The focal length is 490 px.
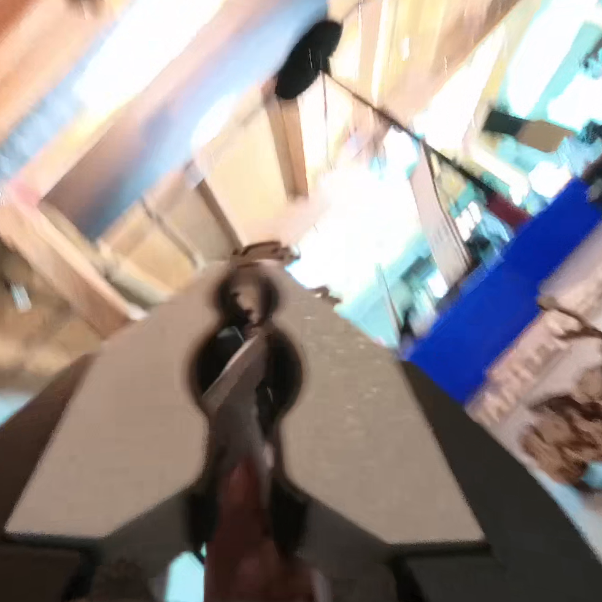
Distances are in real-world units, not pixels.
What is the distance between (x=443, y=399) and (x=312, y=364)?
2.4cm

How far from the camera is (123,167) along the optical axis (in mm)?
2704

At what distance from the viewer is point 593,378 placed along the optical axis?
0.877ft

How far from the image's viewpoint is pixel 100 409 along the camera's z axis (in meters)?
0.079

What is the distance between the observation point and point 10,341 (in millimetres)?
4331

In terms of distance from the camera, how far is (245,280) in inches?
4.90

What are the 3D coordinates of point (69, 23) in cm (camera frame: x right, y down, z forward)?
(-134.6, -156.9, 267.9)

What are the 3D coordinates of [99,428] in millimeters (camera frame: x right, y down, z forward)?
(-33, 21, 75)

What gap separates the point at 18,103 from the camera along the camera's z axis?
6.939 ft

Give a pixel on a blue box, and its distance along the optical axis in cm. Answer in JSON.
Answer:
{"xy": [505, 284], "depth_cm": 78.5}

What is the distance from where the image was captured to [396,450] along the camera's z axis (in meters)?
0.078

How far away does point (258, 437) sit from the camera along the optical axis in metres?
0.219
